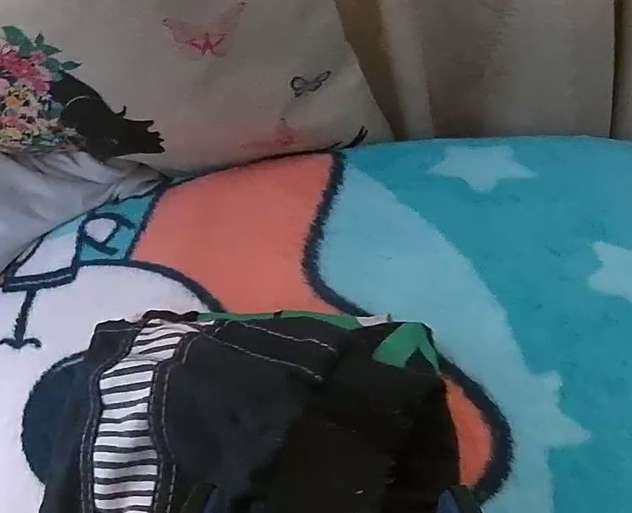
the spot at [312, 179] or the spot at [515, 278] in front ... the spot at [515, 278]
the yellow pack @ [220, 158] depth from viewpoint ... yellow pack not visible
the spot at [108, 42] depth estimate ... 21.7 cm
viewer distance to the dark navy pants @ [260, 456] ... 13.6 cm
